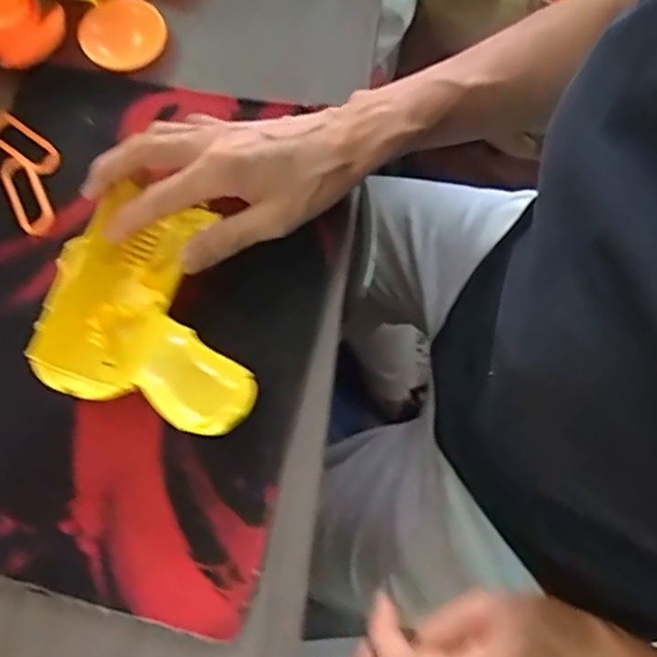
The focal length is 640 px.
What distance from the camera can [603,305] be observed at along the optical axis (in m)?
0.226

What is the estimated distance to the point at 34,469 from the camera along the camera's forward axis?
384 millimetres

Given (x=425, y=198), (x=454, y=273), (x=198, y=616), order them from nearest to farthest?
(x=198, y=616) → (x=454, y=273) → (x=425, y=198)

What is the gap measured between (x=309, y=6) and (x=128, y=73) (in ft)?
0.426

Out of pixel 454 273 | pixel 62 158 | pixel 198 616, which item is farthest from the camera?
pixel 454 273

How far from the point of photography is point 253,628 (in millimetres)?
340

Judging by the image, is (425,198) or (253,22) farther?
(425,198)

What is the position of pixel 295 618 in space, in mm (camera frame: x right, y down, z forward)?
(-17, 157, 346)

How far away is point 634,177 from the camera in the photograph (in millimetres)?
218

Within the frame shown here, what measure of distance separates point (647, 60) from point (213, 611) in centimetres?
32.7

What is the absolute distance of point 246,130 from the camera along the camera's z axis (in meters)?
0.365

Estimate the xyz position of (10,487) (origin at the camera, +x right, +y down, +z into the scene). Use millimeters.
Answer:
(-179, 91, 381)

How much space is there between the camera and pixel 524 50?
1.224 feet

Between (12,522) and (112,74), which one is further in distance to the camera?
(112,74)

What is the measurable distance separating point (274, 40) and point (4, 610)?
383 mm

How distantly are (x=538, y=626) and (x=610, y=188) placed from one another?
0.225m

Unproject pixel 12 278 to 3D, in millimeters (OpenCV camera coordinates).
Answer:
(-193, -30, 418)

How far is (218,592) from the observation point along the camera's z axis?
0.347 metres

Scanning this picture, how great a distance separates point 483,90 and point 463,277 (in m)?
0.193

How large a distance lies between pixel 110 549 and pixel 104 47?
313 millimetres

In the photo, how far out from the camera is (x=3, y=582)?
0.358m

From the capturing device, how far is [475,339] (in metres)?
0.391

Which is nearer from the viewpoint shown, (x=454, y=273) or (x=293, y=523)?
(x=293, y=523)
